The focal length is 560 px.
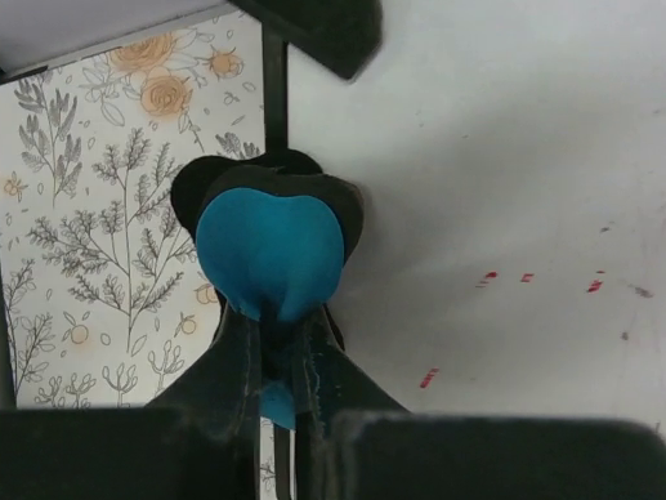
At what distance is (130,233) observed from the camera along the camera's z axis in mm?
280

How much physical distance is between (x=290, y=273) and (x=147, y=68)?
246 mm

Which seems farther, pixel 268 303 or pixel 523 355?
pixel 523 355

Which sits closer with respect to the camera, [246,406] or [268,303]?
[246,406]

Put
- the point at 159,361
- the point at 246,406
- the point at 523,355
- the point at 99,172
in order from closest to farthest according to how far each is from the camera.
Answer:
1. the point at 246,406
2. the point at 523,355
3. the point at 159,361
4. the point at 99,172

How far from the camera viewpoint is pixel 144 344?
261 millimetres

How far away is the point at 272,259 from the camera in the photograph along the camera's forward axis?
0.115 m

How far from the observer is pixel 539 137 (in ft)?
0.400

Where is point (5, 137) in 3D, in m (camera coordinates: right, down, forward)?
(-0.186, -0.064, 0.301)

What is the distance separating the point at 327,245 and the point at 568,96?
5.7cm

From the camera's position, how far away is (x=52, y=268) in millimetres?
274

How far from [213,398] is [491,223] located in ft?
0.271

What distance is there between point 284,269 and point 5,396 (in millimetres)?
211

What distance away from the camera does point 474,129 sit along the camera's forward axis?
0.407 ft

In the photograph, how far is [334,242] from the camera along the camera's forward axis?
0.375ft

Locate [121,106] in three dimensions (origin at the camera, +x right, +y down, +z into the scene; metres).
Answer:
(-0.120, -0.081, 0.305)

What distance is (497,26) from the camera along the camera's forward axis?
4.38 inches
